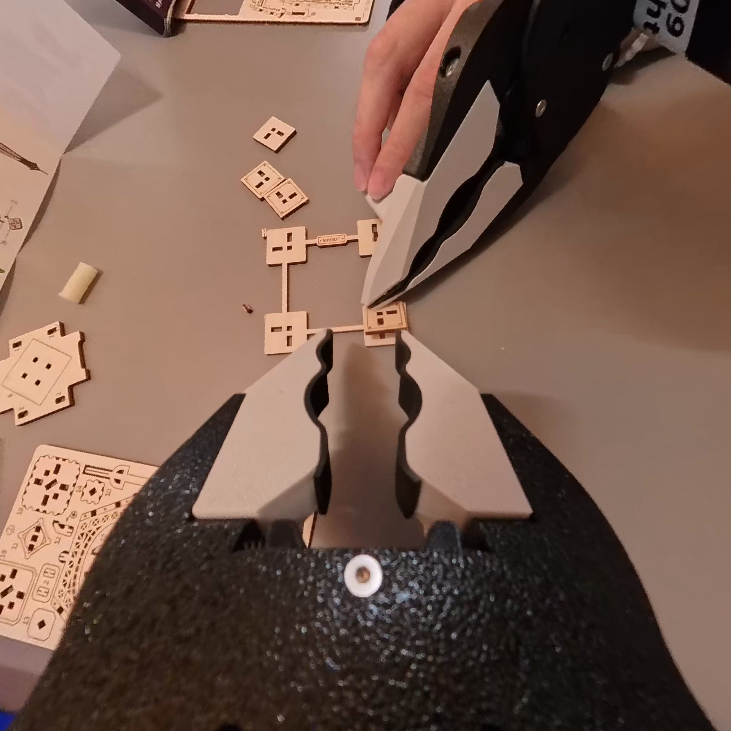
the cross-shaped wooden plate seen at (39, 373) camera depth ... 18.6 cm
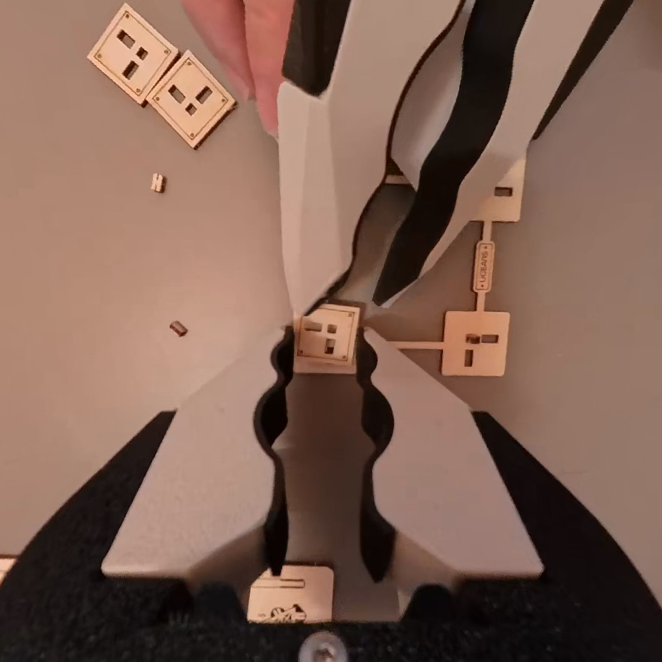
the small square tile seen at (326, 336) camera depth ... 15.2 cm
